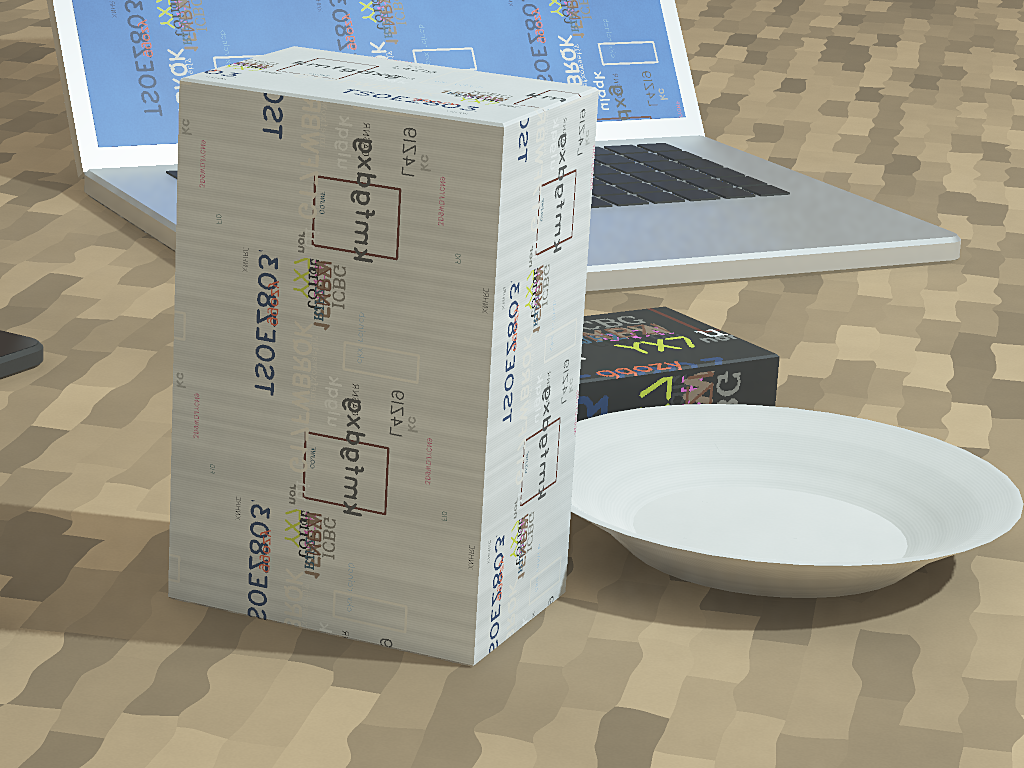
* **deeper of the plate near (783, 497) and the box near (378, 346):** the plate
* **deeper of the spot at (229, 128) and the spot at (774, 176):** the spot at (774, 176)
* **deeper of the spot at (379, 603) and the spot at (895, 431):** the spot at (895, 431)
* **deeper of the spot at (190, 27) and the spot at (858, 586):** the spot at (190, 27)
